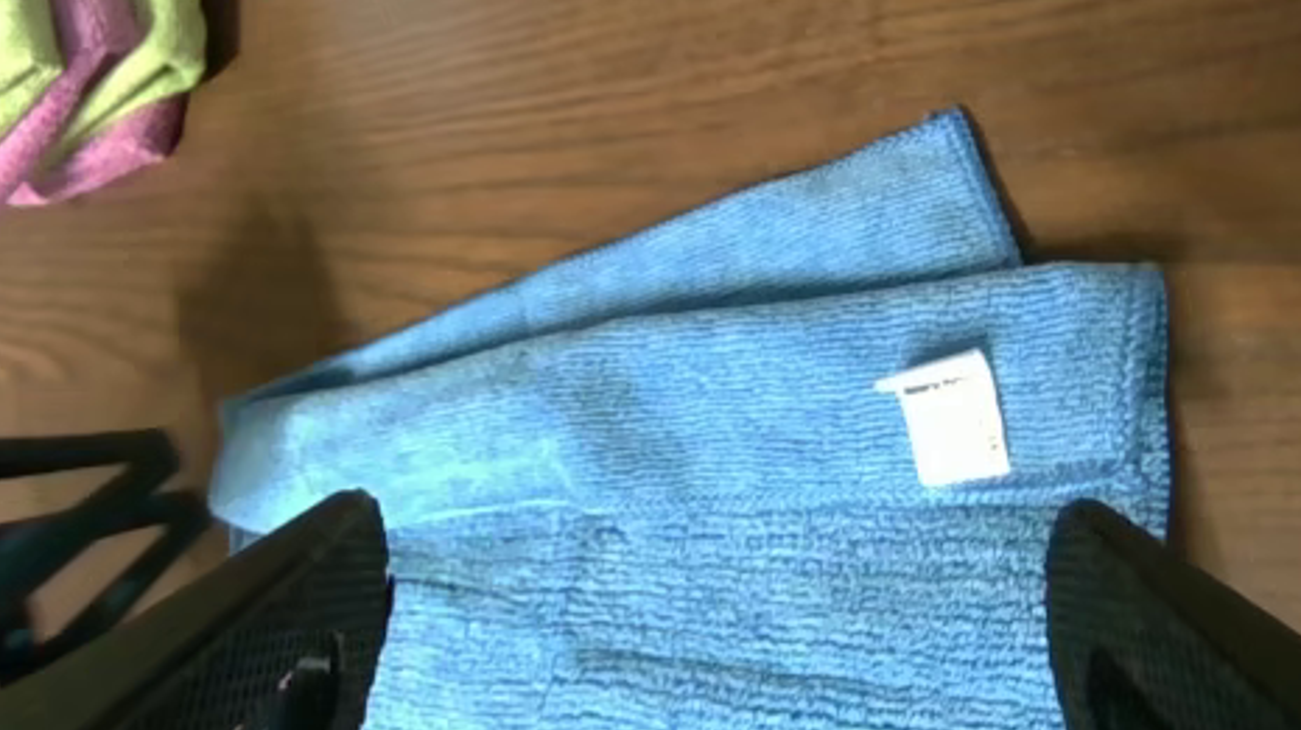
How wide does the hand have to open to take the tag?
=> 2.1cm.
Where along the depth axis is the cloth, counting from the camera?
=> 23.0cm.
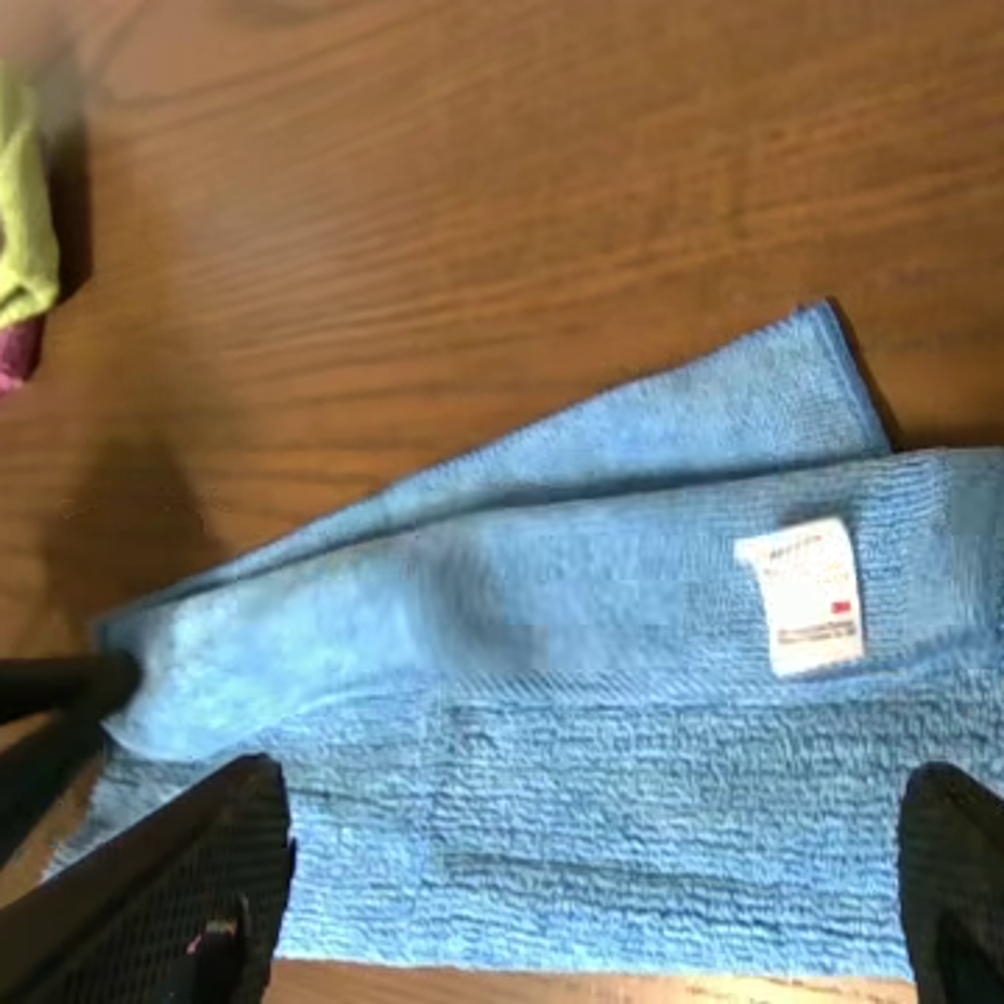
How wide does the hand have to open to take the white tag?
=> 2.1cm.
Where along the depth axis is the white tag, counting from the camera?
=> 19.9cm.
